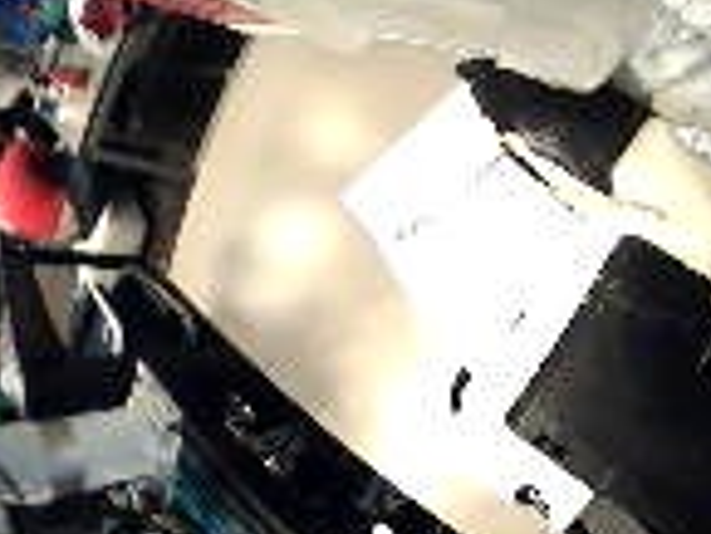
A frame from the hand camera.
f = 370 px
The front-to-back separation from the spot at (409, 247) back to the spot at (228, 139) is 20.2 centimeters.
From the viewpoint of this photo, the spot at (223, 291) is 48.6 centimeters away.
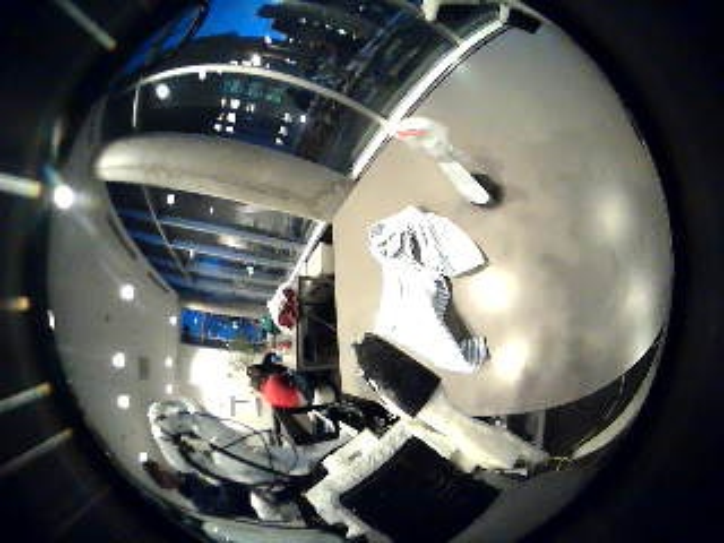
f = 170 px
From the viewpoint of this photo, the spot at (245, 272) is 431.4 centimeters away.
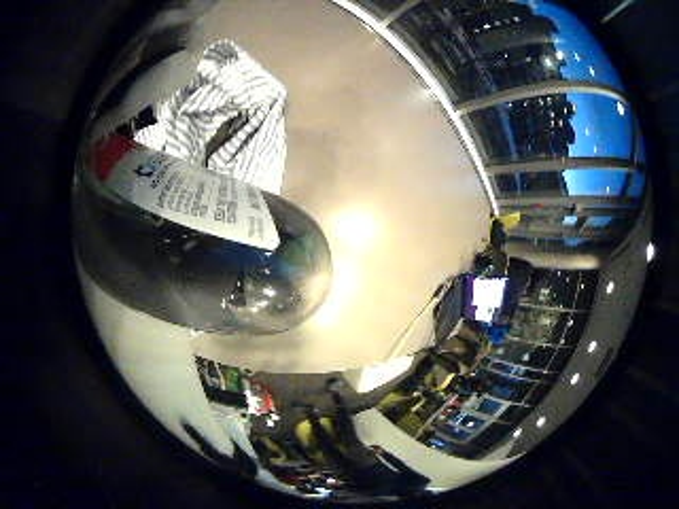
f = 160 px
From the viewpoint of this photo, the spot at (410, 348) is 46.4 centimeters away.
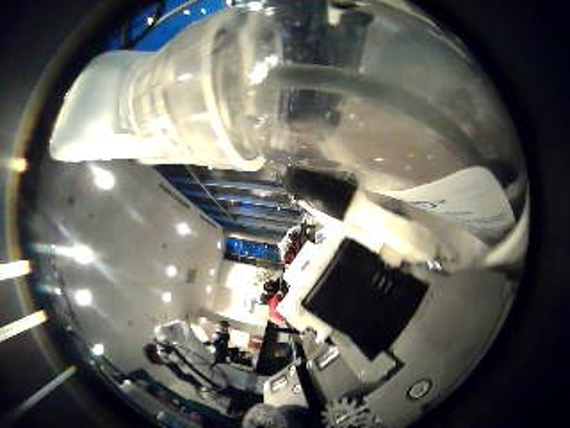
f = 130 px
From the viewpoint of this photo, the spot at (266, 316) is 503.7 centimeters away.
